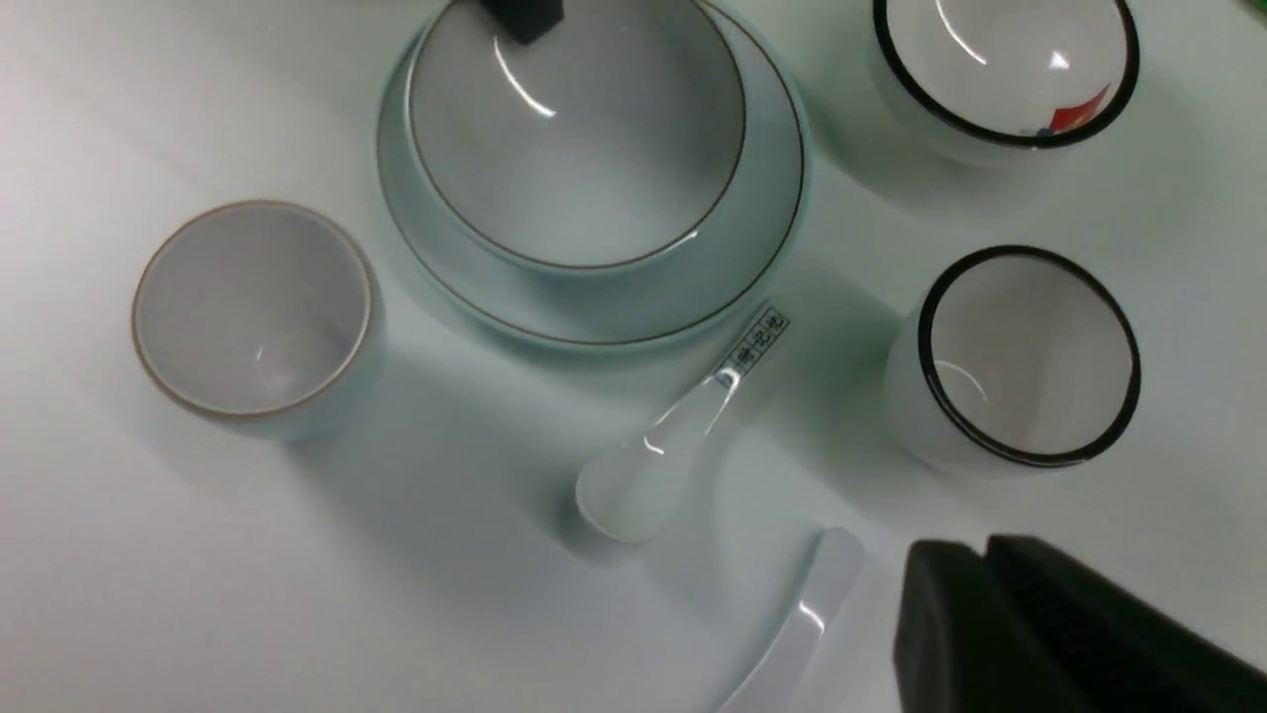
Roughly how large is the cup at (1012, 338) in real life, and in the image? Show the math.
Real size ≈ 8.1 cm
Edge pixels: (1012, 246), (1012, 474)
Size in the image = 474 - 246 = 228 px
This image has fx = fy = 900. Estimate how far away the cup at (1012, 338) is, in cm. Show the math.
Distance = focal length × real size / size in the image = 900 × 8.1 / 228 = 32.0 cm
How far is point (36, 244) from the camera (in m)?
0.362
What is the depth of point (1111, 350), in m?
0.315
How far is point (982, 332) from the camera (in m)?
0.357
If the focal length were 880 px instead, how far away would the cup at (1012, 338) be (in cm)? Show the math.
Distance = focal length × real size / size in the image = 880 × 8.1 / 228 = 31.3 cm
